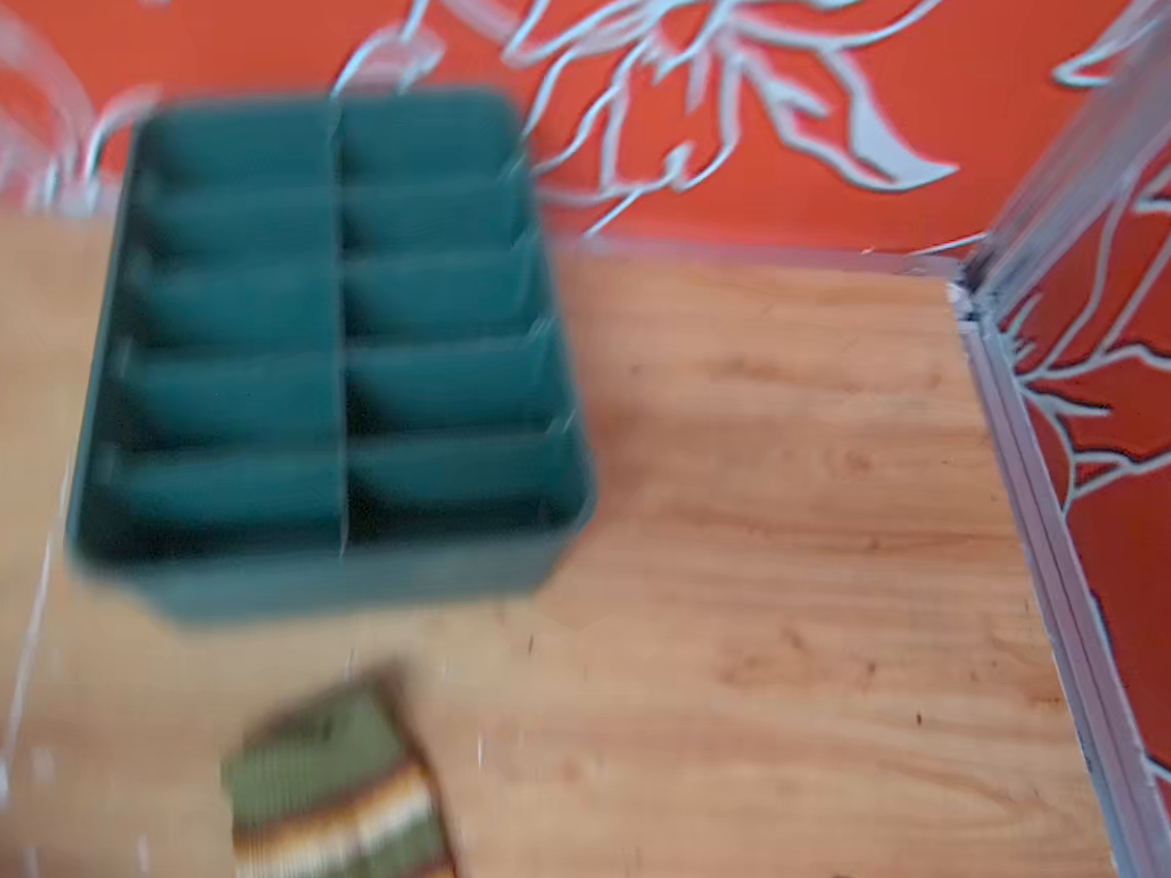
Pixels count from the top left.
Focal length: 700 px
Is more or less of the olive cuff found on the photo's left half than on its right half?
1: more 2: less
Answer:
1: more
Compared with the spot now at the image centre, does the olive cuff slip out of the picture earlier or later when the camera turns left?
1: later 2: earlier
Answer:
1: later
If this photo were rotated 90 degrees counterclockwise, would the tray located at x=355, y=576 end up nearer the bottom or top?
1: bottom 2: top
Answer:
1: bottom
